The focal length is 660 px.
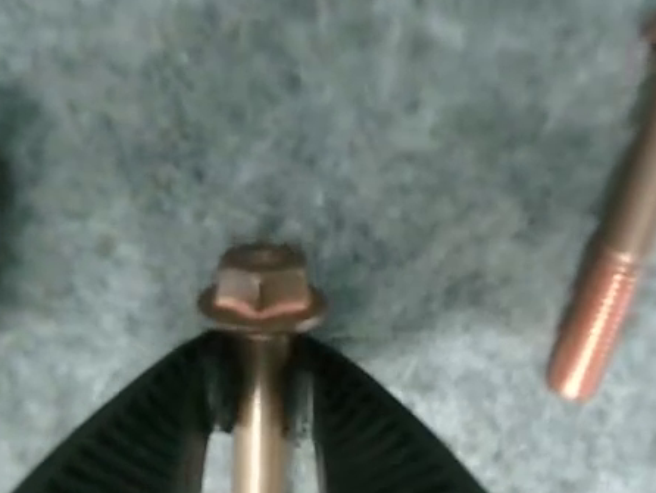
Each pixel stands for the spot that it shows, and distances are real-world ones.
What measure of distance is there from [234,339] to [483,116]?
6.4cm

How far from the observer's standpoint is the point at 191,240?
133 mm

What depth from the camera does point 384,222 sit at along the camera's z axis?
0.135 metres

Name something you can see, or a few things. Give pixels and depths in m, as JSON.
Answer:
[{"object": "copper bolt", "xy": [262, 293], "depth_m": 0.113}]

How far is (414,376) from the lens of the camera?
0.146m

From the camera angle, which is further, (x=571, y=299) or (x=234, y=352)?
(x=571, y=299)

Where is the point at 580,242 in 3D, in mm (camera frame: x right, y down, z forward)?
(52, -1, 140)

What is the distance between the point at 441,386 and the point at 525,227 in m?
0.039

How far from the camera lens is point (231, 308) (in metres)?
0.114

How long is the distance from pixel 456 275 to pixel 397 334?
0.058ft

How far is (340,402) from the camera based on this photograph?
11.0cm

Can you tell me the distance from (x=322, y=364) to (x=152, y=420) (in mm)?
32

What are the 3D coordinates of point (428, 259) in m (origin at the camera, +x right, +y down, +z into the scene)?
(0.021, 0.003, 0.139)

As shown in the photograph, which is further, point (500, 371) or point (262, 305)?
point (500, 371)

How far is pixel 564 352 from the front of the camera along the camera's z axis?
0.143 metres

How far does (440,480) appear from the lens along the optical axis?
0.092 m

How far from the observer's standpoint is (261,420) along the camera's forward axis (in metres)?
0.122
